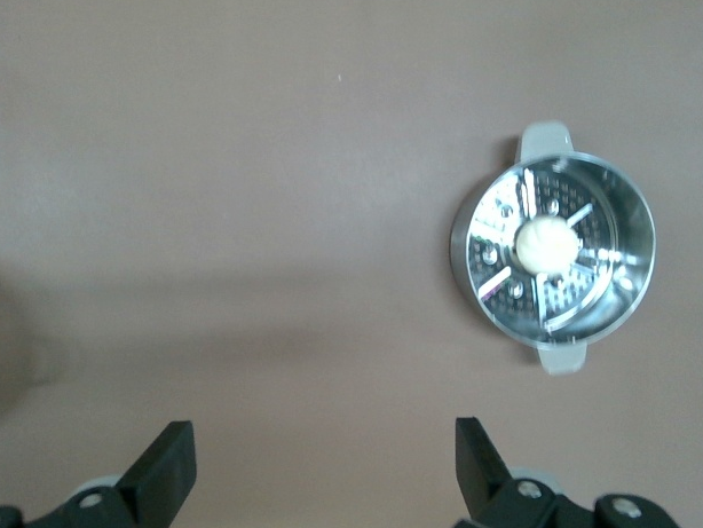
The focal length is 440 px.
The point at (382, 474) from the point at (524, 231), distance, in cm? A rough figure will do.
40

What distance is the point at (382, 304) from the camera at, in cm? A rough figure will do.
61

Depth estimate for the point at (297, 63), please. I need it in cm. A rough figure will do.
58

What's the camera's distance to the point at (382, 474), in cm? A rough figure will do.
63

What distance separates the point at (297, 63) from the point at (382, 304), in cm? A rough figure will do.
34

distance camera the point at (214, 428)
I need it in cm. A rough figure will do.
62

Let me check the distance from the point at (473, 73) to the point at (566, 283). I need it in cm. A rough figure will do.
31

